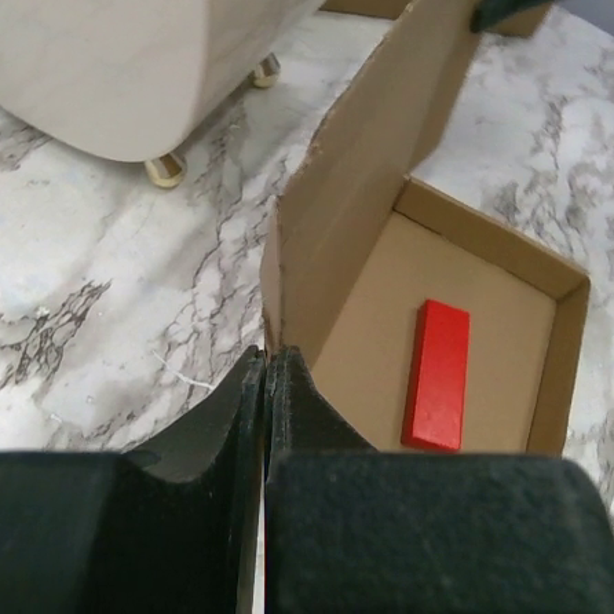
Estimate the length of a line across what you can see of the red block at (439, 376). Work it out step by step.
Physical size ~ 3.0 cm
Opposite edges: (410, 372), (465, 380)
Size in the image = sqrt((465 - 410)**2 + (380 - 372)**2) = 56 px
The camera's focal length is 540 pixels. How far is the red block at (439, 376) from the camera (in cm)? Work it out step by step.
Depth = focal length * physical size / size in the image = 540 * 3.0 / 56 = 28.9 cm
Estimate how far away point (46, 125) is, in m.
0.321
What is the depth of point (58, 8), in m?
0.239
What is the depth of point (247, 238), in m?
0.335
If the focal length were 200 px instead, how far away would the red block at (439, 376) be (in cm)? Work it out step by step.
Depth = focal length * physical size / size in the image = 200 * 3.0 / 56 = 10.7 cm
